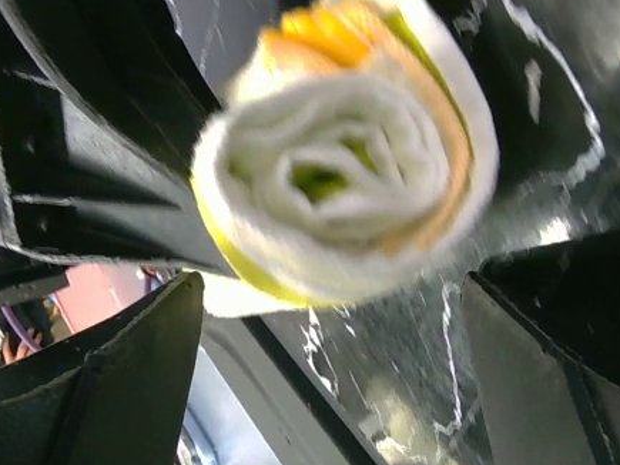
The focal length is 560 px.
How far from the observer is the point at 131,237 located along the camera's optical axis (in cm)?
18.0

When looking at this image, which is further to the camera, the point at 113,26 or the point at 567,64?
the point at 113,26

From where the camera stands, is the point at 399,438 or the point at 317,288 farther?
the point at 399,438

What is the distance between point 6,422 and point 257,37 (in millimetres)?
156

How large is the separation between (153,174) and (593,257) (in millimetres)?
119

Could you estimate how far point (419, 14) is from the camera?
0.374 feet

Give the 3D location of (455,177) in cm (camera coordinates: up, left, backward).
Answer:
(1.2, -3.1, -11.7)

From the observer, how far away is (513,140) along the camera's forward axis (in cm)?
11.7

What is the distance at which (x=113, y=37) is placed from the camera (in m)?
0.176

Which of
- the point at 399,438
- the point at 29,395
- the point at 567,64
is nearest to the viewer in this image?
the point at 29,395

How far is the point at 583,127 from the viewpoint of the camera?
0.102m

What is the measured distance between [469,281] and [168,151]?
93mm

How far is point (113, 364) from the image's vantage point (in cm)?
9.2

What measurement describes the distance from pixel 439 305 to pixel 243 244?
0.250 ft

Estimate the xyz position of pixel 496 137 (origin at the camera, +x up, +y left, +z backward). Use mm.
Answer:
(21, -41, -121)

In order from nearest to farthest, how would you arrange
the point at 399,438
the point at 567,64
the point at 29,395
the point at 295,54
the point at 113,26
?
1. the point at 29,395
2. the point at 567,64
3. the point at 295,54
4. the point at 113,26
5. the point at 399,438

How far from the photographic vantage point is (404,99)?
0.114 meters

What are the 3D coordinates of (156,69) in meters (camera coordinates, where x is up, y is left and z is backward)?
(0.052, 0.049, -0.178)

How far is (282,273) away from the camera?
11.7 centimetres

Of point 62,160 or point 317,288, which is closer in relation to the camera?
point 317,288

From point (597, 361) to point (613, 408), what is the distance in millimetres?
18

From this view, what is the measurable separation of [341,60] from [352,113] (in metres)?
0.013

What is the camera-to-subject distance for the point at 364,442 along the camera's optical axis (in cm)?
27.3
